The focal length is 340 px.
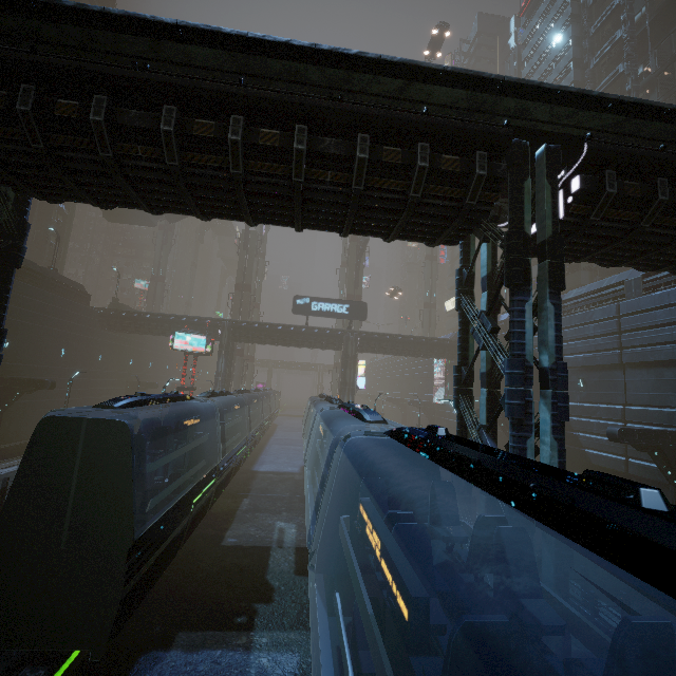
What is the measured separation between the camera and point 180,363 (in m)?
59.4

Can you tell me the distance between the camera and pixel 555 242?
7.95 meters

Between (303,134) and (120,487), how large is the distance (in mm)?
8641

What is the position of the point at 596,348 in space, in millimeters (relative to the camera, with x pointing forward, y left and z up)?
(21078, -16105, -626)

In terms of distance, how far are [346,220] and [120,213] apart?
46.9 meters

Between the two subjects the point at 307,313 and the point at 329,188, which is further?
the point at 307,313

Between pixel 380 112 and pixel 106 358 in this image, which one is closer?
pixel 380 112

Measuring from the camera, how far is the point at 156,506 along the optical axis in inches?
394

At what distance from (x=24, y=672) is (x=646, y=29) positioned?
57.9 meters

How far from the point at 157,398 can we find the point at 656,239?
48.7 feet

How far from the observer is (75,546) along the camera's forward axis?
23.8ft

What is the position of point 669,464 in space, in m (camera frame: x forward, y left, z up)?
(15.55, -15.24, -5.81)

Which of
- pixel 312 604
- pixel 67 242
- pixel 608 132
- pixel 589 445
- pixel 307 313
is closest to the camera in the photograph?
pixel 312 604

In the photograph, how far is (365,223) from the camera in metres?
9.07

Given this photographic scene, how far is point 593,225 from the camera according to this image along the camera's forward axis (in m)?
8.51

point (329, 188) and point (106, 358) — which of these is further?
point (106, 358)

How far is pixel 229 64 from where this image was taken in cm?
689

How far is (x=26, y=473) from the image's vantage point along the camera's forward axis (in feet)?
24.1

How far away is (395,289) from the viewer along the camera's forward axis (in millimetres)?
55250

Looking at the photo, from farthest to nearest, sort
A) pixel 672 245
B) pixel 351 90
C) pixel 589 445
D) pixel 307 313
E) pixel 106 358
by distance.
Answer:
pixel 106 358 > pixel 307 313 > pixel 589 445 > pixel 672 245 > pixel 351 90

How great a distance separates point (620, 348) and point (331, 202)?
805 inches

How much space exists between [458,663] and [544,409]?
653 cm

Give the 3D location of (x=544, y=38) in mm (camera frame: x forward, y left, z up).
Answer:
(44750, -27339, 39646)
